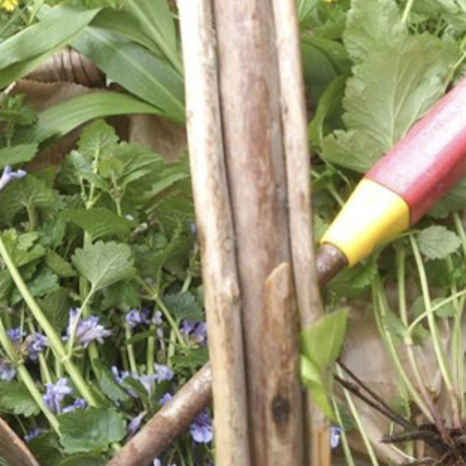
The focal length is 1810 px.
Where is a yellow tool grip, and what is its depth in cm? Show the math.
Location: (368, 220)
Opposite edges: (336, 247), (396, 194)
Span in the image = √((396 − 336)² + (247 − 194)²) = 80 px
Real span ≈ 2.8 cm
Depth = focal length × real span ÷ span in the image = 1810 × 2.8 ÷ 80 = 63.4 cm
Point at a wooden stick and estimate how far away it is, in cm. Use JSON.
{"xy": [293, 175], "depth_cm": 59.7}
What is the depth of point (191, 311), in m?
0.790
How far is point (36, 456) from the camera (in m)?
0.755
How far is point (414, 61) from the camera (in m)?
0.784
